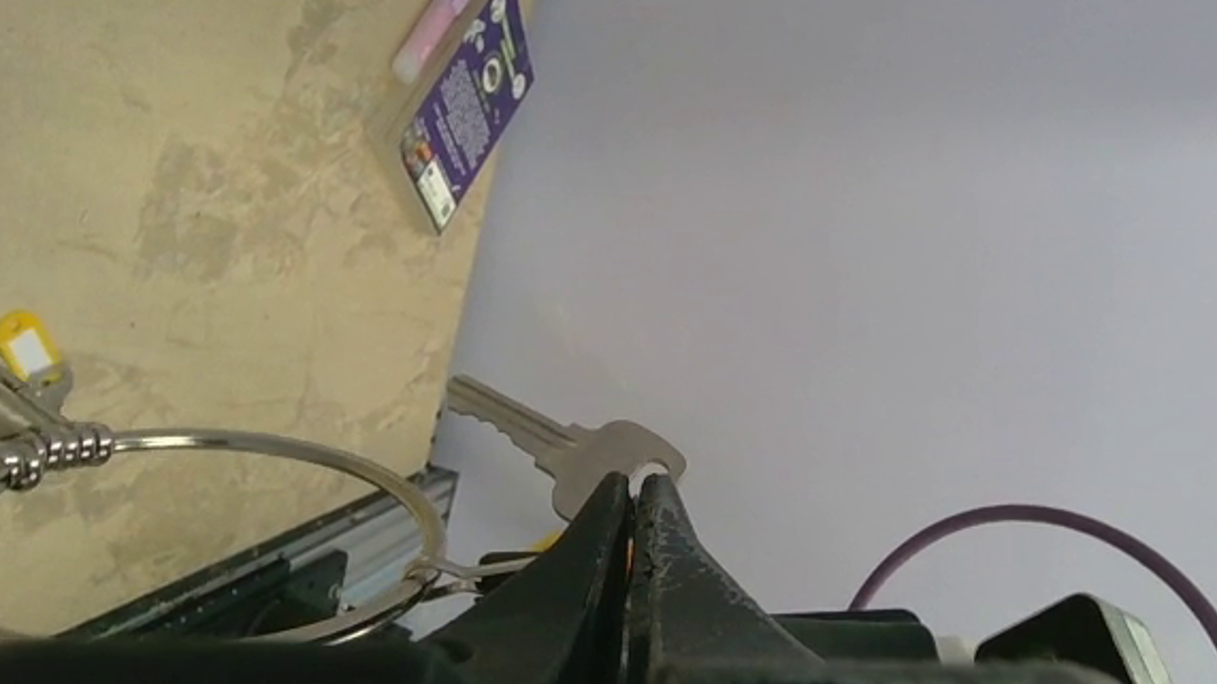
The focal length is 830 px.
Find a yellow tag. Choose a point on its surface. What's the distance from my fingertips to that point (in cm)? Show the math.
Where the fingertips would meet: at (636, 477), depth ~ 14.8 cm
Yellow tag: at (24, 342), depth ~ 40.8 cm
Ahead = object depth - fingertip depth = 40.8 - 14.8 = 26.0 cm
Right of the fingertips ~ -32.0 cm
Down from the fingertips ~ -2.3 cm
Straight-line distance = sqrt(ahead**2 + right**2 + down**2) = sqrt(26.0**2 + (-32.0)**2 + (-2.3)**2) = 41.3 cm
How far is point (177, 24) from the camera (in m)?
0.440
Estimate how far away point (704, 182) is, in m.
0.829
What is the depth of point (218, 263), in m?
0.517
